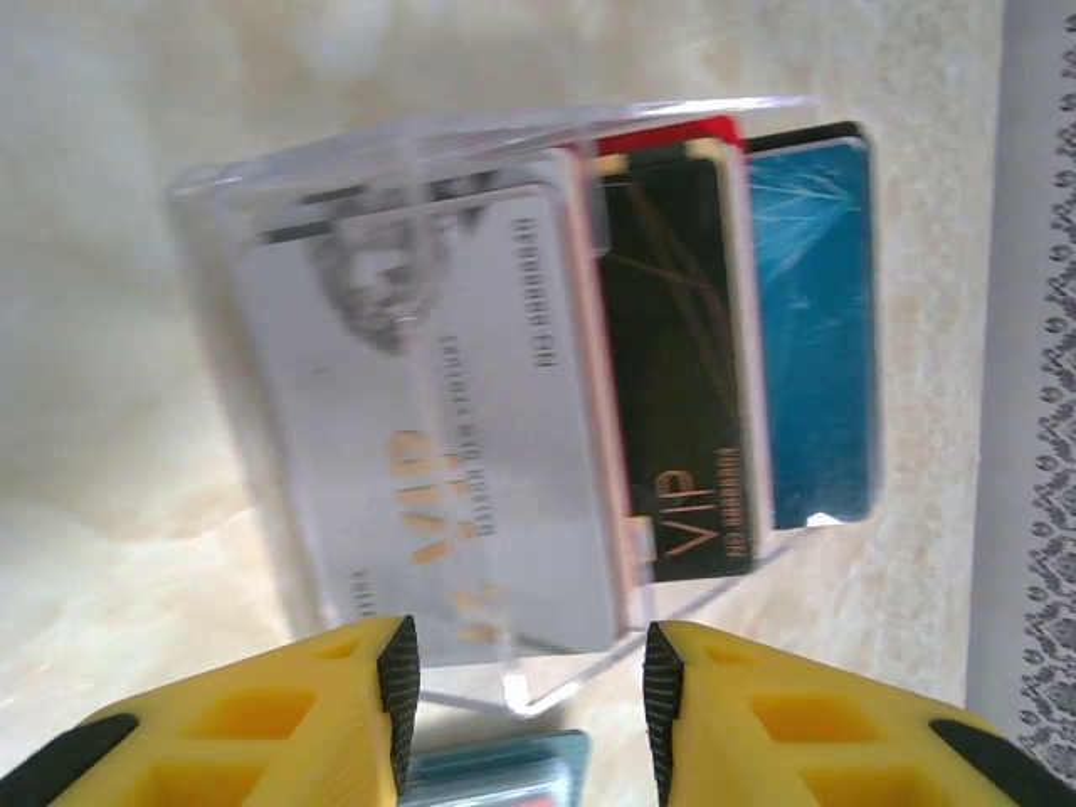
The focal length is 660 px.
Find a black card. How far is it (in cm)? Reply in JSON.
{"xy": [666, 264], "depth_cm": 12.4}
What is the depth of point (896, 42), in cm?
36.1
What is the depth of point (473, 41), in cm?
15.7
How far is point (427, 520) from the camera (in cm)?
12.4
